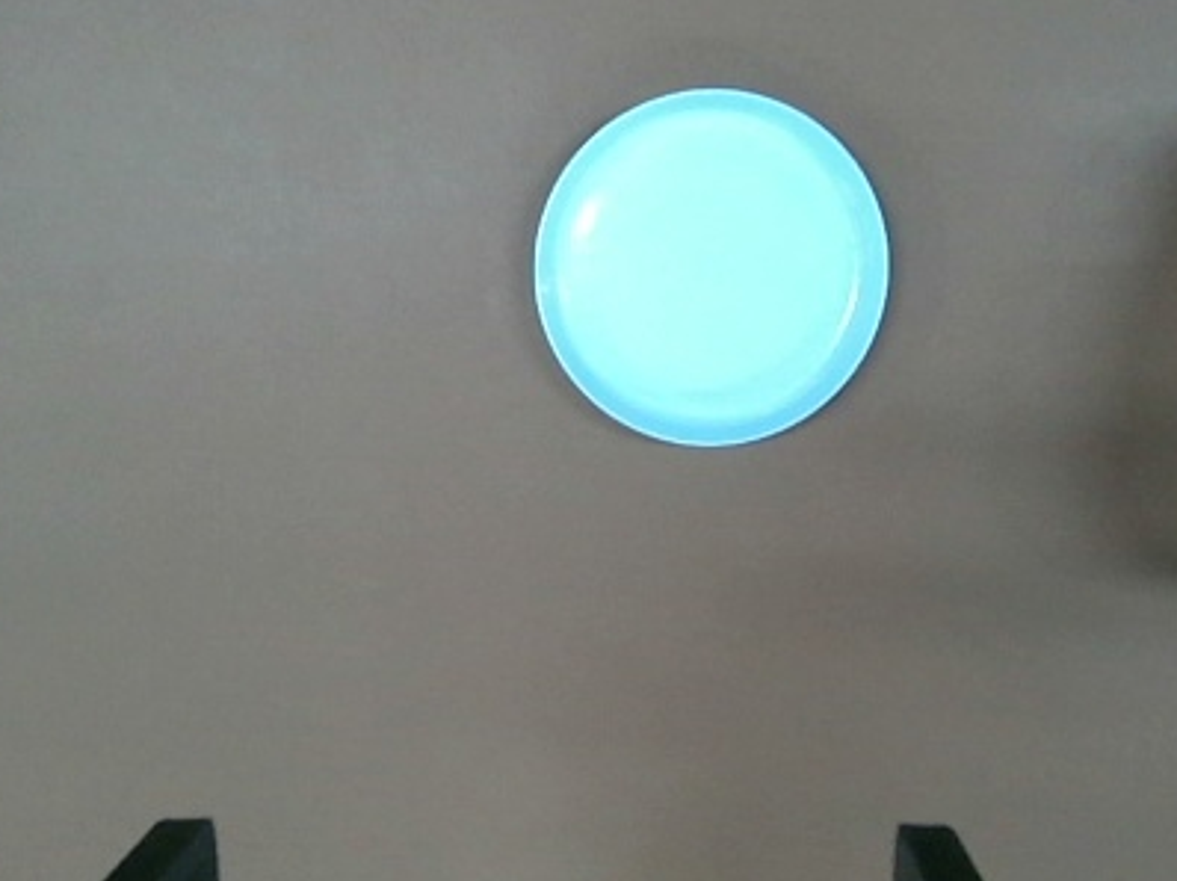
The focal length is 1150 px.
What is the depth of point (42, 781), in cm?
68.2
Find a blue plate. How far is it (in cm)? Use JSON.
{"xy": [714, 270], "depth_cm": 61.2}
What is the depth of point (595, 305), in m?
0.617
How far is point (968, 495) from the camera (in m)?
0.637
